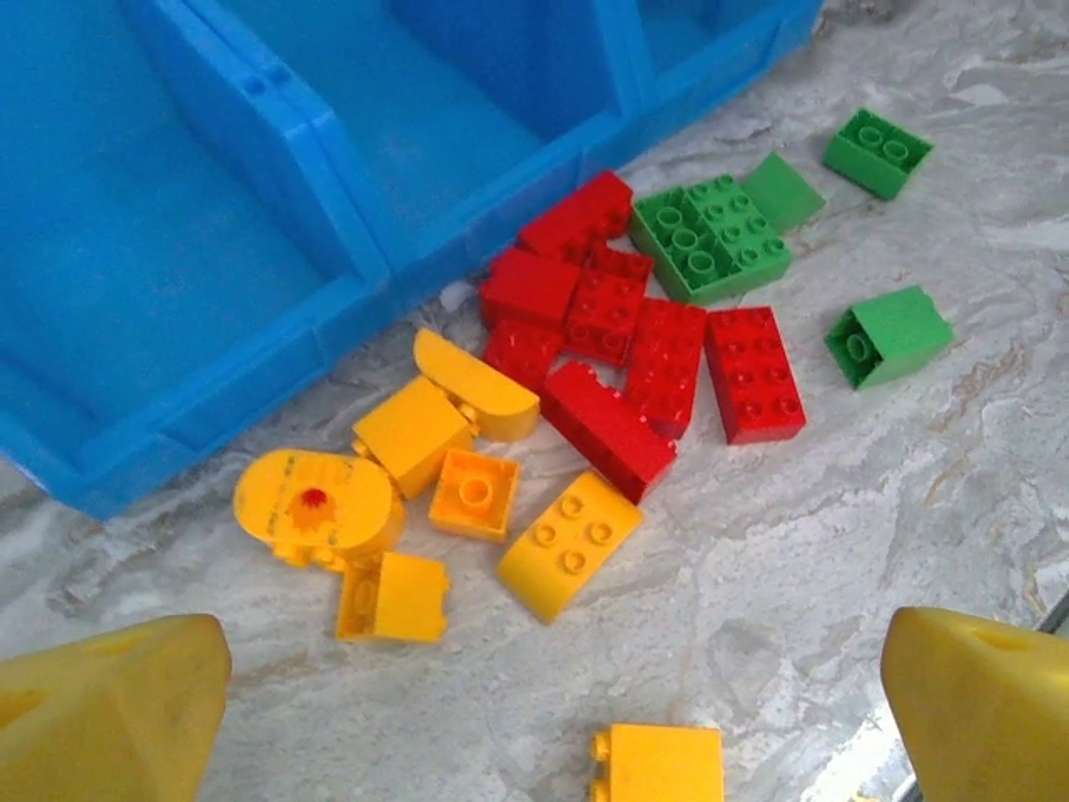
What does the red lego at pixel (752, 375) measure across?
~4 centimeters
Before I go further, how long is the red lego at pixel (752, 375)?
~6 centimeters
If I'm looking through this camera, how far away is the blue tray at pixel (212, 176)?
~37 centimeters
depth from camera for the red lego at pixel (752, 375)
~30 centimeters
